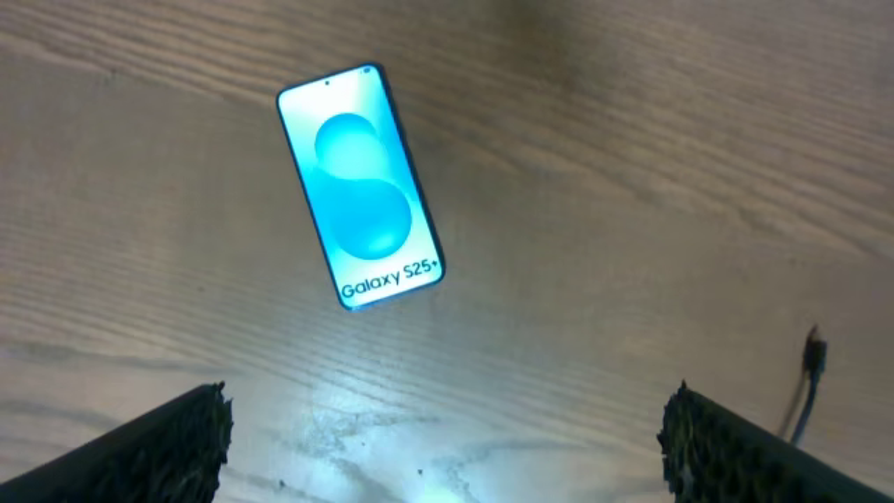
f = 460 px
Prompt: How far would the fingers have to move in a straight line to touch the phone at (377, 235)? Tell me briefly.
Response: Estimated at 22.1 cm.

